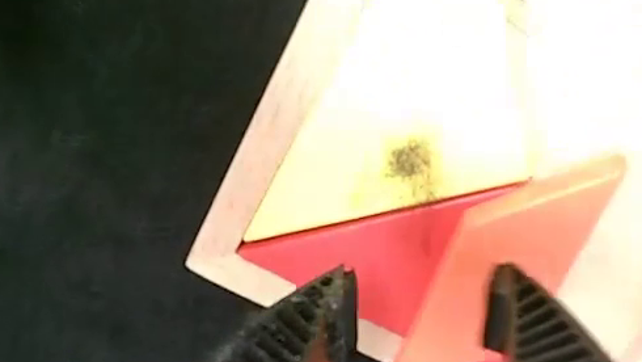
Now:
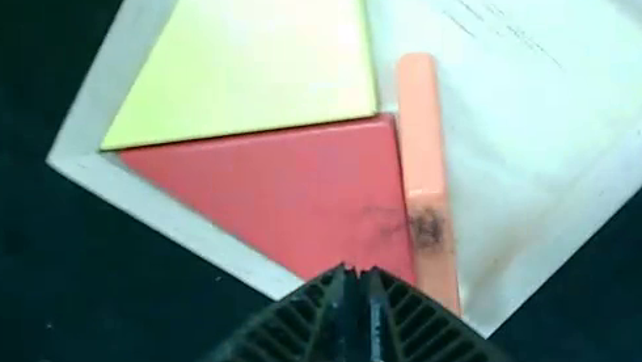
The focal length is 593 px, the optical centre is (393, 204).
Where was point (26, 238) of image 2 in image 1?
[161, 333]
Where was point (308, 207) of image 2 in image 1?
[444, 287]
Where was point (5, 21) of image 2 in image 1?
[142, 130]
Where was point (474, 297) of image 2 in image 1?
out of view
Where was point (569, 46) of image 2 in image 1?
out of view
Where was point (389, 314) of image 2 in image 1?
on the gripper
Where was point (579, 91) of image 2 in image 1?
out of view
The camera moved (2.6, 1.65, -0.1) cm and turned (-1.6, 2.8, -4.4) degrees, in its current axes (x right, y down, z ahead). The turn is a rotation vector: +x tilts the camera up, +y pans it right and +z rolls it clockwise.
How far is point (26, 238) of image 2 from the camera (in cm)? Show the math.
In image 1: (161, 333)
Lens distortion: small
Without the rotation = (161, 333) rotated by (1.6, -2.8, 4.4) degrees = (119, 299)
Disparity in x = 119 - 26 = 93 px
Pixels from centre = 119 - 393 = -274 px
Depth = (focal length * move right - pixels from centre * move ahead) / disparity = (593 * 2.6 - (-274) * (-0.1)) / 93 = (1541.8 - 27.4) / 93 = 1514.4 / 93 = 16.3 cm
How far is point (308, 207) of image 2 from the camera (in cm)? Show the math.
In image 1: (444, 287)
Lens distortion: small
Without the rotation = (444, 287) rotated by (1.6, -2.8, 4.4) degrees = (409, 273)
Disparity in x = 409 - 308 = 101 px
Pixels from centre = 409 - 393 = 16 px
Depth = (focal length * move right - pixels from centre * move ahead) / disparity = (593 * 2.6 - 16 * (-0.1)) / 101 = (1541.8 - (-1.6)) / 101 = 1543.4 / 101 = 15.3 cm
